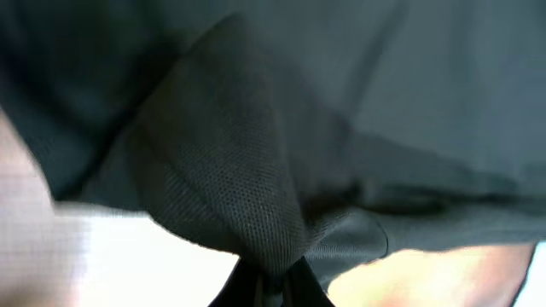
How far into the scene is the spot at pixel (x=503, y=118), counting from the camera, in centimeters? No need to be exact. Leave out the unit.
26

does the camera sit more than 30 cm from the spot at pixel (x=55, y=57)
Nope.

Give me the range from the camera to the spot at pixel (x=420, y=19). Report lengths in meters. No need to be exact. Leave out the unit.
0.19

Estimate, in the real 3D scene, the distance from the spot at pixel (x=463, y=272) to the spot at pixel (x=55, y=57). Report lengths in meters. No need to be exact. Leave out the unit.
0.44

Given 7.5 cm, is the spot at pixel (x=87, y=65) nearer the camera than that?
Nope.

